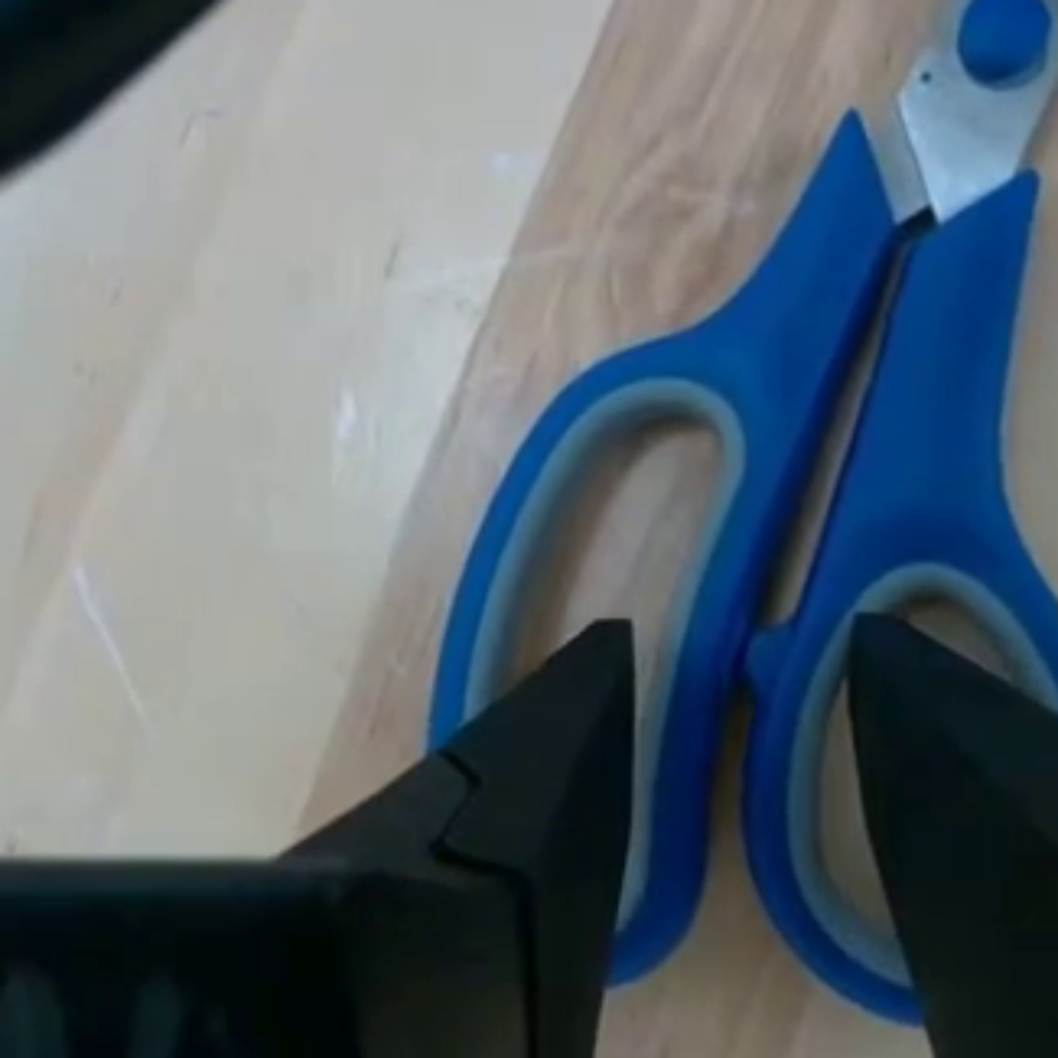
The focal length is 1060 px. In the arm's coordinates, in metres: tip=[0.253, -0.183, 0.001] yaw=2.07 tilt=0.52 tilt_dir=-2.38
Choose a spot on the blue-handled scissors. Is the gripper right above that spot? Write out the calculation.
Blue-handled scissors: pixel (857, 509)
Where the gripper would land: (754, 670)
Offset right in the picture ≈ 0.012 m
Offset up in the picture ≈ 0.017 m
Picture right, in the arm's axes = (cos(yaw), sin(yaw)) = (cos(2.07), sin(2.07)) = (-0.479, 0.878)
Picture up, in the arm's axes = (-sin(yaw), cos(yaw)) = (-0.878, -0.479)
Move = offset right · picture right + offset up · picture up = 0.012 · (-0.479, 0.878) + 0.017 · (-0.878, -0.479) = (-0.021, 0.002) m
New position = tip + move = (0.253, -0.183) + (-0.021, 0.002) = (0.232, -0.181) m
Distance to move = √((-0.021)² + 0.002²) = 0.021 m
Lined up (within 0.02 m)? 0.021 ≥ 0.02, so no
